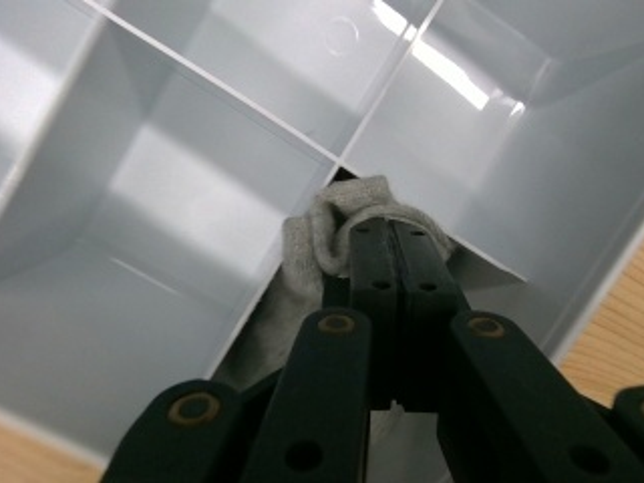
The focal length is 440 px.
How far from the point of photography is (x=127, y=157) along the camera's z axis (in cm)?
15.6

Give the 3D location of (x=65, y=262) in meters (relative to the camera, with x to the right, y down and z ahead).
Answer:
(-0.084, 0.007, 0.148)

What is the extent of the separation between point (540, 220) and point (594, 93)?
0.146 ft

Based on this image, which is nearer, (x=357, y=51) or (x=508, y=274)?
(x=508, y=274)

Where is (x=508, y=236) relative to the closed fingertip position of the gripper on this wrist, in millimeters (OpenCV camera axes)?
(42, -8, 22)

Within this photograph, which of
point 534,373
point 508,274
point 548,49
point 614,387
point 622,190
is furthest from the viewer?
point 614,387

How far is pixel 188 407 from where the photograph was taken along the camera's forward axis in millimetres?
58

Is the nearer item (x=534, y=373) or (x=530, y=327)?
(x=534, y=373)

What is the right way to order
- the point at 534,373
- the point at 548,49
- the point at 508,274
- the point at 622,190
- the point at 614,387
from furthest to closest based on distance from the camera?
the point at 614,387 → the point at 548,49 → the point at 508,274 → the point at 622,190 → the point at 534,373

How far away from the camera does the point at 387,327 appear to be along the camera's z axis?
7.7cm

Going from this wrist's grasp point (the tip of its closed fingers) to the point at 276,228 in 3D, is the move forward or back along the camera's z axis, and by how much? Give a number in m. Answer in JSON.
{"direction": "forward", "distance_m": 0.052}

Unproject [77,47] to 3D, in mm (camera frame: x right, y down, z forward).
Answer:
(-81, -65, 150)

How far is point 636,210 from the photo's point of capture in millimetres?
91

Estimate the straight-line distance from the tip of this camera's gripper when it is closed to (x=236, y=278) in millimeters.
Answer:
72

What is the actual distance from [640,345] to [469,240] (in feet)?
0.329

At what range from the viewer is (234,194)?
0.160m

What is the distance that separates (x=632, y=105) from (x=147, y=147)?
0.150 m

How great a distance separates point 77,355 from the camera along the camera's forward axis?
0.377 ft

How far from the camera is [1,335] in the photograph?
0.107m

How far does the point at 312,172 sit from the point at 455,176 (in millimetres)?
54

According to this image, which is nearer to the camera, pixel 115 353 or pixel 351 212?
pixel 351 212

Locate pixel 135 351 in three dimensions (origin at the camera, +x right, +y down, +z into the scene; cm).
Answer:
(-5.3, 3.2, 12.9)

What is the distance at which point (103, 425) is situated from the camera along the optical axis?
0.099 m

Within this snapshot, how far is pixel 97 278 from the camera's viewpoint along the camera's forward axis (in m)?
0.149

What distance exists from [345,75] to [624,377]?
174 mm

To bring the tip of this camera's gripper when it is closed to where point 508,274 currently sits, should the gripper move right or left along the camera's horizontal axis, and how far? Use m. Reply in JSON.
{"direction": "right", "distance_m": 0.038}
